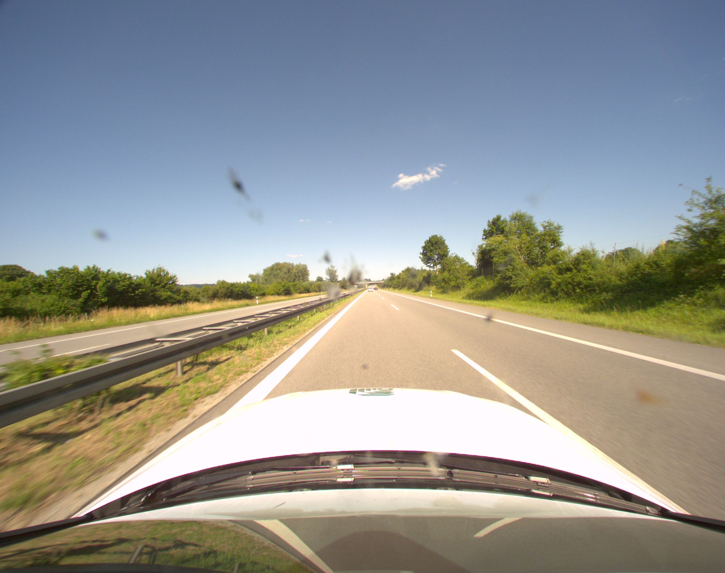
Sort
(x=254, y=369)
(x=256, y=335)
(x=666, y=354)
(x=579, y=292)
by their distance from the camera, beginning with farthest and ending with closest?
(x=579, y=292), (x=256, y=335), (x=666, y=354), (x=254, y=369)

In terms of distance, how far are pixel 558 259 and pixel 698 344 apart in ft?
42.8

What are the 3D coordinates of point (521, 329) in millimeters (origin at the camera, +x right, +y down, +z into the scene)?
(5324, 1517, 9403)

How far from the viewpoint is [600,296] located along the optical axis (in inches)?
566

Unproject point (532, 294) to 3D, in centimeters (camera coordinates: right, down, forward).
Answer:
(1256, 71, 2071)

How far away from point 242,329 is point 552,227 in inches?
1141

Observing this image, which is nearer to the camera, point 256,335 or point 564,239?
point 256,335

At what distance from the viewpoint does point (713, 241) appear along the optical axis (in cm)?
942

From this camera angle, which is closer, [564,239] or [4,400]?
[4,400]

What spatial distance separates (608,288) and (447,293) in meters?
27.2

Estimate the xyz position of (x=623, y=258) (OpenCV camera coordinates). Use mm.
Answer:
(13508, -1355, 14351)

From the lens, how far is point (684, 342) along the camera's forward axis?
6929mm

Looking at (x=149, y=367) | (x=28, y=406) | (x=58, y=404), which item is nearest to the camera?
(x=28, y=406)

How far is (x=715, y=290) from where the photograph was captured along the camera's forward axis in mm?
9901

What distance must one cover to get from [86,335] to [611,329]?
2129 centimetres

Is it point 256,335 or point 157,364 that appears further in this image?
point 256,335

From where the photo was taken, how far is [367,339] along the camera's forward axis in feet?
25.7

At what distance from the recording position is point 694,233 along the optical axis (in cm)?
992

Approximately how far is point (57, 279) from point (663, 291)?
4060 centimetres

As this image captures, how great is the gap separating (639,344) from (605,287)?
986cm

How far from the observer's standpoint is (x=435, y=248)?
175 feet

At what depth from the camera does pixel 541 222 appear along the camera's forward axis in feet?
89.3

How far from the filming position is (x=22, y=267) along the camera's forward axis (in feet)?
254
